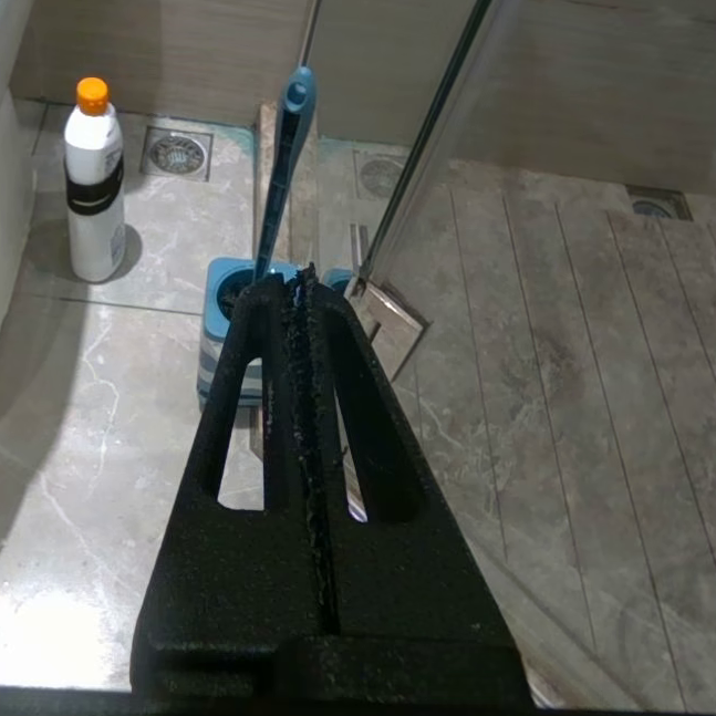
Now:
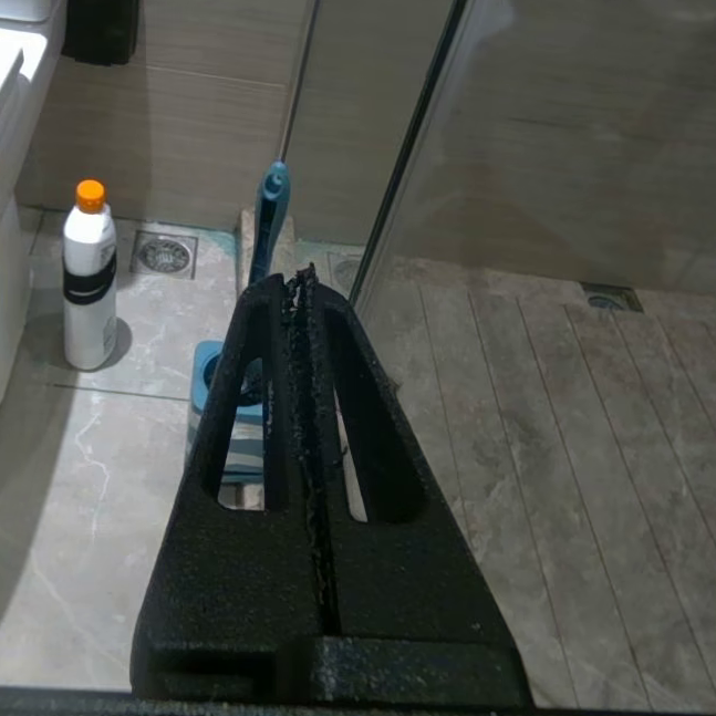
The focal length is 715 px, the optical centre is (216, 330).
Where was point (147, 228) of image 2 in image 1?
[158, 124]
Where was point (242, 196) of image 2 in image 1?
[262, 88]
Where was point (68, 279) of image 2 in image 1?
[71, 187]
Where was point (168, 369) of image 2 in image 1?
[181, 280]
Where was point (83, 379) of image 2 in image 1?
[91, 291]
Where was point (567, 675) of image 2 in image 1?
[583, 605]
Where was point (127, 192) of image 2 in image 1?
[136, 83]
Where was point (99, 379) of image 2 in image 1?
[107, 291]
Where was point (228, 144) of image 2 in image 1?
[246, 29]
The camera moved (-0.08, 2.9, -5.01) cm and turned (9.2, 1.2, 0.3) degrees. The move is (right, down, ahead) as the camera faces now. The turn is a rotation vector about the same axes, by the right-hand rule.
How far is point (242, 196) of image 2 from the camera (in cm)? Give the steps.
Match in image 1: (262, 88)
Lens distortion: small
With the camera's turn undone = (262, 88) rotated by (-9.2, -1.2, -0.3) degrees = (245, 210)
Shift in y = 210 - 196 = 14 px
Pixels from centre = 210 - 330 = -120 px
Depth = (focal length * move down - pixels from centre * move ahead) / shift = (715 * 2.9 - (-120) * (-5.01)) / 14 = (2073.5 - 601.2) / 14 = 1472.3 / 14 = 105.2 cm
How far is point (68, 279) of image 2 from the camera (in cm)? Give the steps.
Match in image 1: (71, 187)
Lens distortion: small
With the camera's turn undone = (71, 187) rotated by (-9.2, -1.2, -0.3) degrees = (58, 304)
Shift in y = 304 - 279 = 25 px
Pixels from centre = 304 - 330 = -26 px
Depth = (focal length * move down - pixels from centre * move ahead) / shift = (715 * 2.9 - (-26) * (-5.01)) / 25 = (2073.5 - 130.26) / 25 = 1943.24 / 25 = 77.7 cm
